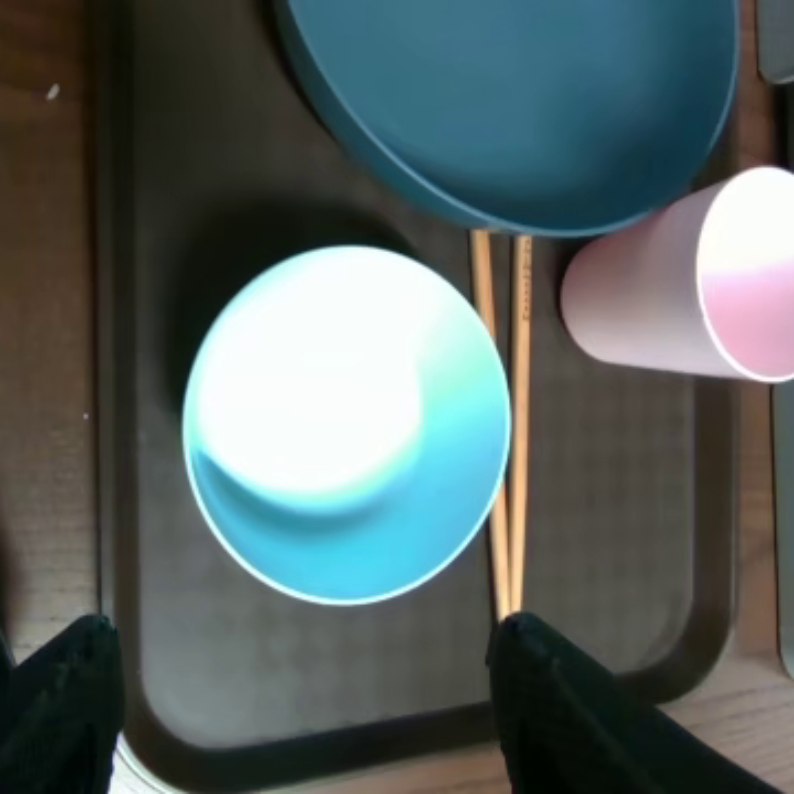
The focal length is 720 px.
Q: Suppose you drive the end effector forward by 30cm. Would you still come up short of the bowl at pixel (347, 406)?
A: no
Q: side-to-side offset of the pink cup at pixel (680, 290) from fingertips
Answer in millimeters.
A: Relative to the jaws, the side-to-side position of the pink cup at pixel (680, 290) is 133mm to the right.
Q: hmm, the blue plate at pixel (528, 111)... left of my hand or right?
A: To center on the blue plate at pixel (528, 111), the arm must translate right.
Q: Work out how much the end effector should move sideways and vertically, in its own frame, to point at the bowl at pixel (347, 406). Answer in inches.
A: The sideways and vertical offset from the gripper's axis to the bowl at pixel (347, 406) is 0.7in to the right and 2.2in down.
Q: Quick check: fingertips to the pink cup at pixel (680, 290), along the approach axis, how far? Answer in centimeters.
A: Depth-wise, along the approach, the pink cup at pixel (680, 290) lies in front of the fingers by 17.0cm.
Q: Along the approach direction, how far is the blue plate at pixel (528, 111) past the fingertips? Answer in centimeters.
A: Moving straight along its axis, the tool tip reaches the level of the blue plate at pixel (528, 111) after 26.2cm.
